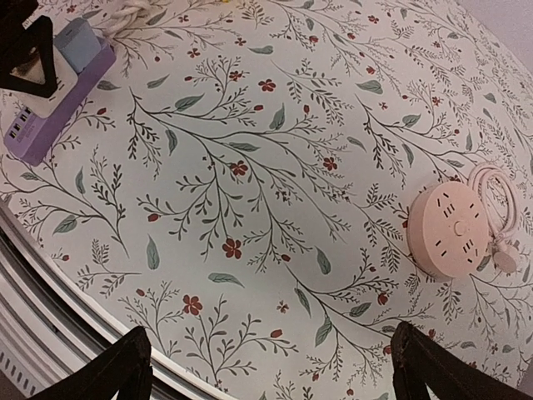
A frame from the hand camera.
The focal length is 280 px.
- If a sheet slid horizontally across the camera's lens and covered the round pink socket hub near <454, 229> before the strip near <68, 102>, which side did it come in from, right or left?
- Right.
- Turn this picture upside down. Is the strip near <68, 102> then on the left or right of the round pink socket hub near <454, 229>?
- Right.
